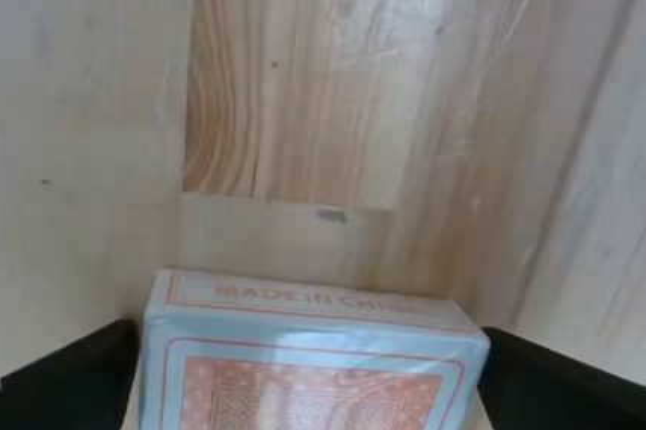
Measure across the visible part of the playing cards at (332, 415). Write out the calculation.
Physical span ≈ 7.5 cm
Edge pixels: (139, 397), (460, 427)
Apparent span = √((460 - 139)² + (427 - 397)²) = 322 px
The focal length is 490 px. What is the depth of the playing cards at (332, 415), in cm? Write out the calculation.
Distance from the camera = focal length · physical span / apparent span = 490 · 7.5 / 322 = 11.4 cm
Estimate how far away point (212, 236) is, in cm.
9.9
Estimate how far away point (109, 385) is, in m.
0.091
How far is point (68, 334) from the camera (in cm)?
10.7
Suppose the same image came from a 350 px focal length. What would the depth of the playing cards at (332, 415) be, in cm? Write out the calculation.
Distance from the camera = focal length · physical span / apparent span = 350 · 7.5 / 322 = 8.2 cm
